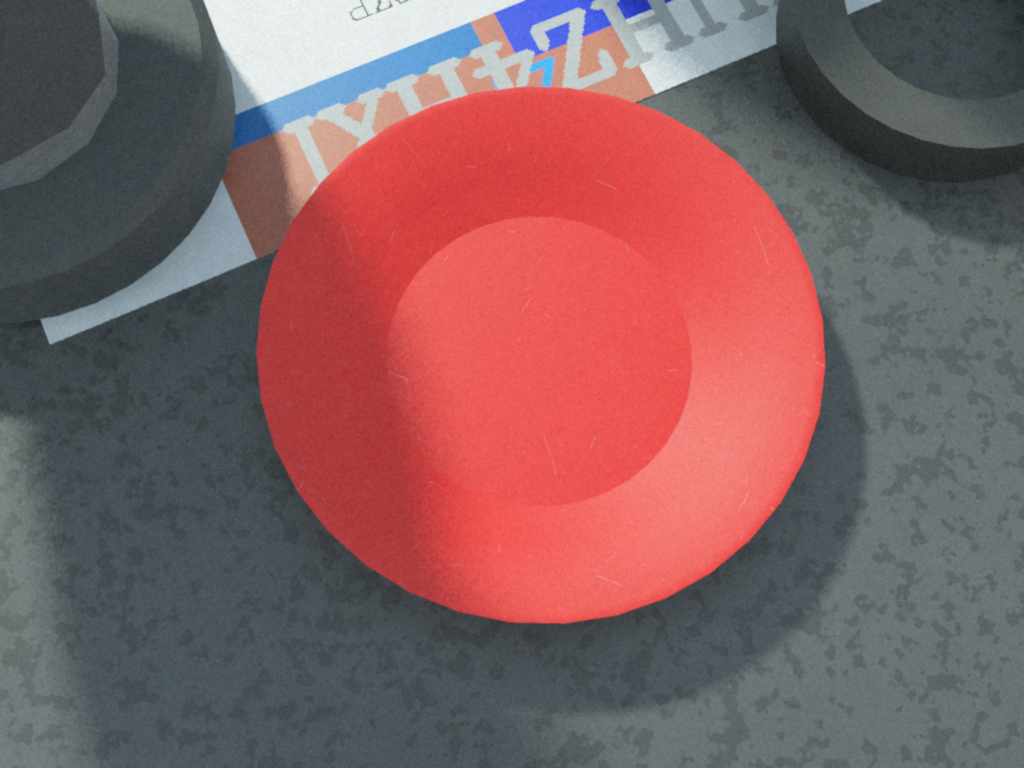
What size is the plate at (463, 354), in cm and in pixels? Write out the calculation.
Actual size: about 16.9 cm
Edge pixels: (257, 354), (823, 354)
Apparent size = 823 - 257 = 566 px
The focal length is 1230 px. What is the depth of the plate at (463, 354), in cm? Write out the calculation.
Distance = focal length * actual size / apparent size = 1230 * 16.9 / 566 = 36.7 cm
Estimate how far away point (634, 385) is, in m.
0.383
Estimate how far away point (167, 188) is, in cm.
36.9
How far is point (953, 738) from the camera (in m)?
0.356
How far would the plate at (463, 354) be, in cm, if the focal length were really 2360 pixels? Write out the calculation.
Distance = focal length * actual size / apparent size = 2360 * 16.9 / 566 = 70.5 cm
